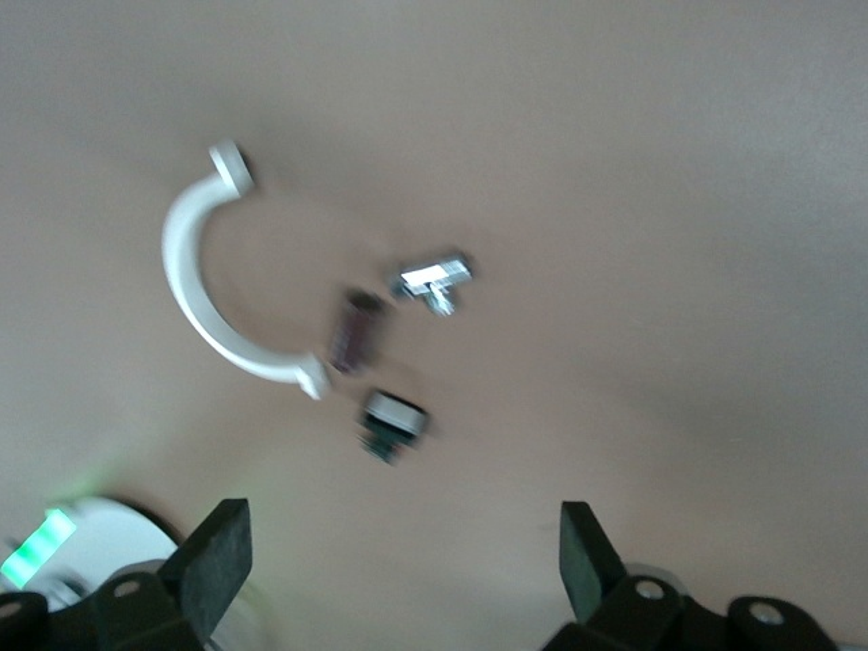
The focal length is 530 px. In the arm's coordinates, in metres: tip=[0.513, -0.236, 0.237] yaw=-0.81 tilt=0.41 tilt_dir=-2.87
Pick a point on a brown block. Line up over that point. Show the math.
Brown block: at (357, 330)
Spot straight below the gripper: (488, 276)
Gap right in the image: about -0.095 m
Gap up in the image: about -0.041 m
Image right, in the arm's axes = (cos(yaw), sin(yaw)) = (cos(-0.81), sin(-0.81)) = (0.689, -0.724)
Image up, in the arm's axes = (-sin(yaw), cos(yaw)) = (0.724, 0.689)
Move = gap right * image right + gap up * image up = -0.095 * (0.689, -0.724) + (-0.041) * (0.724, 0.689) = (-0.095, 0.041) m
Goal = tip + move = (0.513, -0.236) + (-0.095, 0.041) = (0.418, -0.195) m
Distance to move = sqrt((-0.095)^2 + 0.041^2) = 0.103 m
Already lined up (within 0.02 m)? 0.103 >= 0.02, so no
